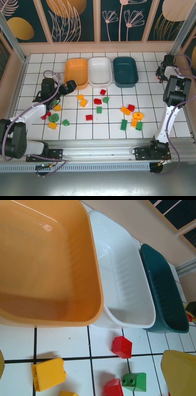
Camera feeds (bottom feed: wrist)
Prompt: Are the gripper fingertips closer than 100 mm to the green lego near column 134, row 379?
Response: No.

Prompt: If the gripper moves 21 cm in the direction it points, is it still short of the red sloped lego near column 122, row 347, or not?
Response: No.

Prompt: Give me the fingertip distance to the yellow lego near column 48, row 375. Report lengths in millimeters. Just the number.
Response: 132

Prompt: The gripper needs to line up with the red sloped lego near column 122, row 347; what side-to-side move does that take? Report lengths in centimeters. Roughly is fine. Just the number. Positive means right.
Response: +8

